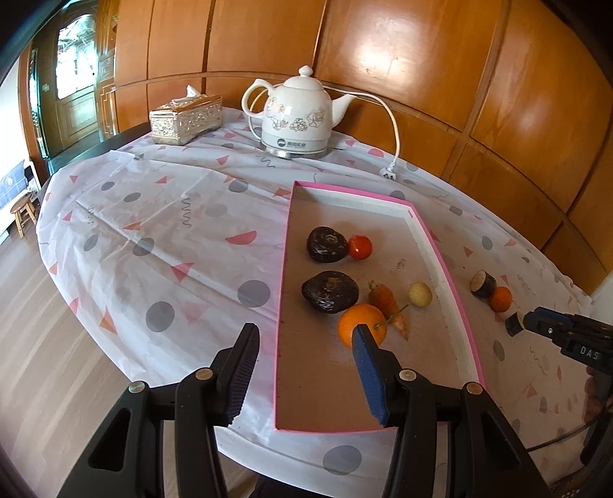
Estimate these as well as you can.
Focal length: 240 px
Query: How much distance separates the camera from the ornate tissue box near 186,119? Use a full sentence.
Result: From the viewpoint of this photo, the ornate tissue box near 186,119 is 16.4in away.
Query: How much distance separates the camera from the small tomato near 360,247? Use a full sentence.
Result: From the viewpoint of this photo, the small tomato near 360,247 is 10.0in away.
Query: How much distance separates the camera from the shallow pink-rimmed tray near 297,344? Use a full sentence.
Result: From the viewpoint of this photo, the shallow pink-rimmed tray near 297,344 is 7.5in away.
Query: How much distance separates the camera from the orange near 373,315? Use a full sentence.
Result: From the viewpoint of this photo, the orange near 373,315 is 7.0in away.
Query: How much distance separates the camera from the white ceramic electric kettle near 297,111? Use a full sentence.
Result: From the viewpoint of this photo, the white ceramic electric kettle near 297,111 is 14.7in away.
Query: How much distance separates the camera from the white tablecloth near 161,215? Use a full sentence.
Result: From the viewpoint of this photo, the white tablecloth near 161,215 is 10.9in away.
